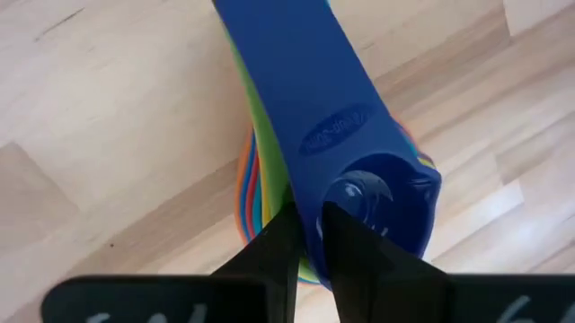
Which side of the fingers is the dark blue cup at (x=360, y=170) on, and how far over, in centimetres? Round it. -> right: 2 cm
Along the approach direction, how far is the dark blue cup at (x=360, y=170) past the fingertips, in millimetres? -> 7 mm
